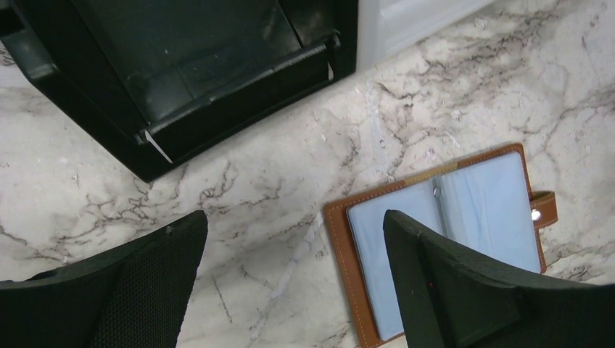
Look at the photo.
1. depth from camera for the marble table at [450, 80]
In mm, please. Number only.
218
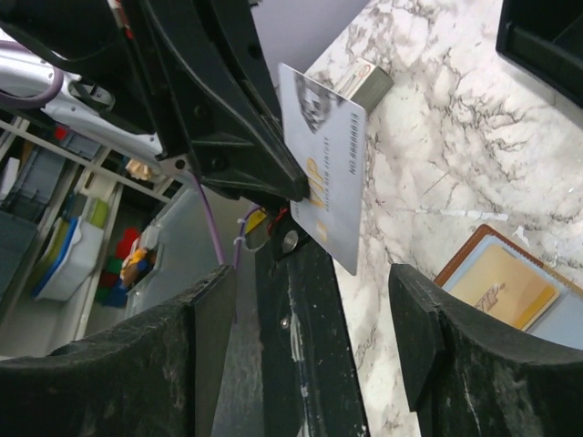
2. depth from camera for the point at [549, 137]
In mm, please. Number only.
281
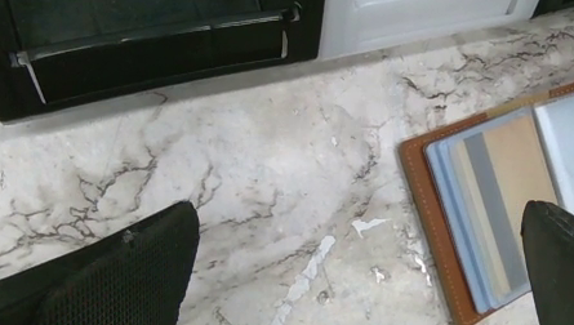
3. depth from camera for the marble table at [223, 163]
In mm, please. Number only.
261
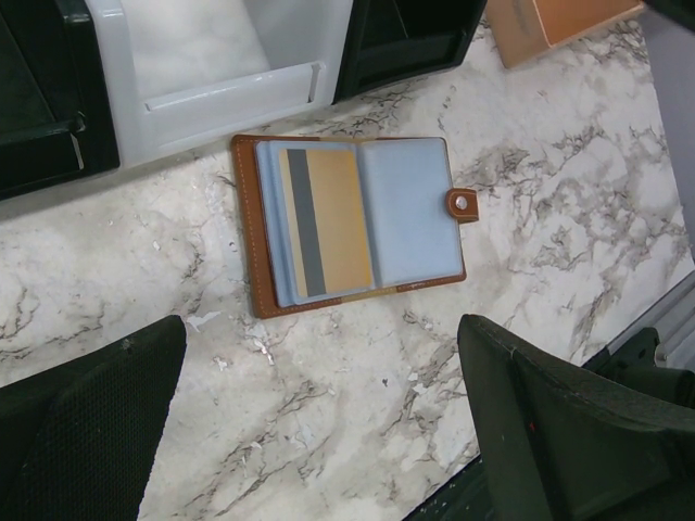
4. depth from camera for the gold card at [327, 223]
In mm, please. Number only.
281
